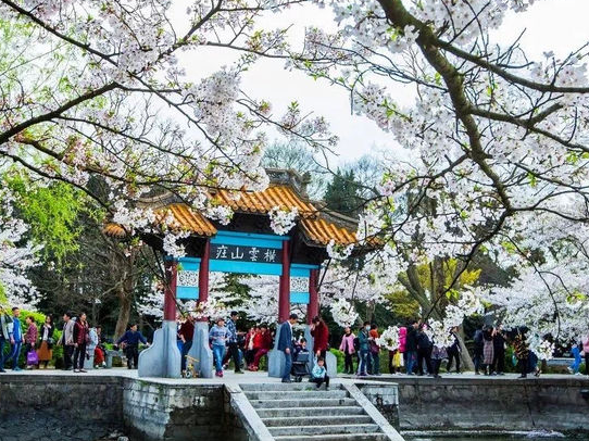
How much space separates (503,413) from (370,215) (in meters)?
14.5

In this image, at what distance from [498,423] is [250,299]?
16.3 meters

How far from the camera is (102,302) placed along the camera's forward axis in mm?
33510

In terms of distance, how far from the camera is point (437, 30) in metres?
4.67

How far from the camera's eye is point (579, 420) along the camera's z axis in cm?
2026

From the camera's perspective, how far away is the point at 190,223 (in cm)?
1773

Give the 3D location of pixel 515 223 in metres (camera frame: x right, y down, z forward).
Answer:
(2.40, 0.03, 8.81)

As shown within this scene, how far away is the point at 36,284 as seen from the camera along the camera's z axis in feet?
106

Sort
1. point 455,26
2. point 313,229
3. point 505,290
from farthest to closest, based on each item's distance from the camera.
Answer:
point 505,290 > point 313,229 > point 455,26

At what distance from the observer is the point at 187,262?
58.3 ft

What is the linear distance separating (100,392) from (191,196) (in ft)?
30.3

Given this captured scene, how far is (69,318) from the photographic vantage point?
18.8 meters

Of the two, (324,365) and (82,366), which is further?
(82,366)

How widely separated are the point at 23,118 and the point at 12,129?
6.59m

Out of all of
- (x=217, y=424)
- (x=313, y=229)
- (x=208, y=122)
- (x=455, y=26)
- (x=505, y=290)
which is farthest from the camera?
(x=505, y=290)

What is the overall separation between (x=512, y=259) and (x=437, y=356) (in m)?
12.5

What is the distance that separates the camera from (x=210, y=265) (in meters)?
18.2

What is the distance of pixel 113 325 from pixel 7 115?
29102mm

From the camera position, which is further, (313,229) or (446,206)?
(313,229)

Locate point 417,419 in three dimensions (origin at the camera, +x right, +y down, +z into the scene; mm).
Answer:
(3073, 4967, 20283)

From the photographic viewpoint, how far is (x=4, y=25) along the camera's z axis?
58.6 feet

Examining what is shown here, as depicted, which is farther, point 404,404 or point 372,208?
point 404,404

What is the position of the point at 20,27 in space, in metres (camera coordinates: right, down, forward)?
(-5.75, -4.04, 16.96)
